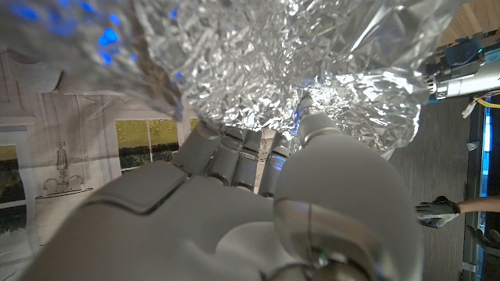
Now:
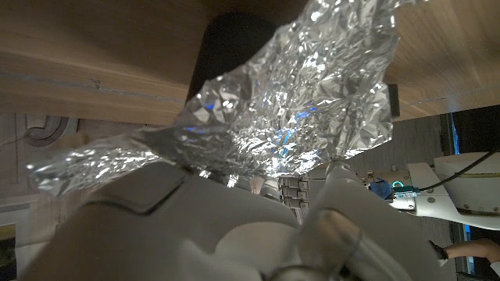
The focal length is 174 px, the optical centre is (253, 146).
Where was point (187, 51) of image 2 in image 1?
out of view
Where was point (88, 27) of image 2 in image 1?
out of view
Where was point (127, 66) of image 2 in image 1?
out of view
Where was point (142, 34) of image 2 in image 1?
out of view
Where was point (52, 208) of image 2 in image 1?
[51, 133]
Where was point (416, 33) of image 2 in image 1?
out of view
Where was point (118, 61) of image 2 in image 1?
out of view
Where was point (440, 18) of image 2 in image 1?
out of view
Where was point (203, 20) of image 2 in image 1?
out of view
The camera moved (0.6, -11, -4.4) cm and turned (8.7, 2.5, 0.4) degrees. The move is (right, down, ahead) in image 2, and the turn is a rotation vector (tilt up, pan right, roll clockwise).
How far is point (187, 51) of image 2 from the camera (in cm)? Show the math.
Same point in image 1: out of view, so can't triangulate
Estimated depth ≈ 20.0 cm
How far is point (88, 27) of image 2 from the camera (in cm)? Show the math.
Same point in image 1: out of view, so can't triangulate
Estimated depth ≈ 16.3 cm
